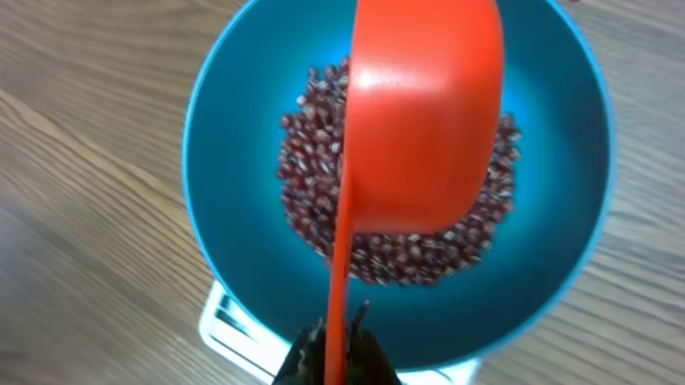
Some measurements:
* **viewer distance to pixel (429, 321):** 20 centimeters
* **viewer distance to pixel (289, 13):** 20 centimeters
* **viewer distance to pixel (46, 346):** 34 centimeters
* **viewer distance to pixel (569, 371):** 25 centimeters
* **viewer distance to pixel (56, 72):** 35 centimeters
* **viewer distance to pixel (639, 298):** 24 centimeters
